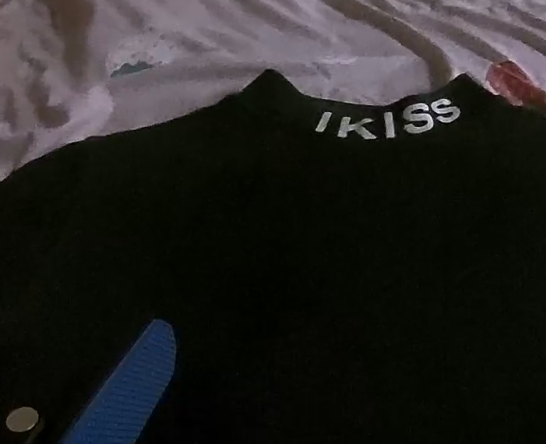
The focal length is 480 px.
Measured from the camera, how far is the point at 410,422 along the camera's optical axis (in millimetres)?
176

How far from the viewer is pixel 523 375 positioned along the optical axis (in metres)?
0.18

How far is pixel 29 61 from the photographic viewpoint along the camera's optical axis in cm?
40.3

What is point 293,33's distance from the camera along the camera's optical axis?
364 mm

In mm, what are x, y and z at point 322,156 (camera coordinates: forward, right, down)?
(265, 27, -36)

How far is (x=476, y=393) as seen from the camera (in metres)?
0.18

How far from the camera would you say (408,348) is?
0.641ft

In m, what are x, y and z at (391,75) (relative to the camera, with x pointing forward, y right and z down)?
(0.321, 0.082, -0.104)

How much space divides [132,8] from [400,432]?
382 mm

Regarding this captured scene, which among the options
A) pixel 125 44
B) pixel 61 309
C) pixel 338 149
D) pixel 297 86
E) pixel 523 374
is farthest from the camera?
pixel 125 44

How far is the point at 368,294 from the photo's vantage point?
212 mm

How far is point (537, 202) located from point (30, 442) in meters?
0.25

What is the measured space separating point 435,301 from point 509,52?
0.795ft

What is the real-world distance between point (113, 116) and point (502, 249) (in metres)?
0.26

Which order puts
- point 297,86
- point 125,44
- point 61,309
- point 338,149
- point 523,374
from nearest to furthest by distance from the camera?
point 523,374
point 61,309
point 338,149
point 297,86
point 125,44

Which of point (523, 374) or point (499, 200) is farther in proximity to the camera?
point (499, 200)

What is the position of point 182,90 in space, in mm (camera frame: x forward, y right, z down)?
(318, -64, -88)

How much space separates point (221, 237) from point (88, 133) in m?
0.13

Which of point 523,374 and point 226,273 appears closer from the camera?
point 523,374

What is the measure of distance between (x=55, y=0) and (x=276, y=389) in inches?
18.57

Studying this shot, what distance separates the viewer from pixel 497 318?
0.20 metres

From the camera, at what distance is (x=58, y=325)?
0.707ft

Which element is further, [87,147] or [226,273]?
[87,147]
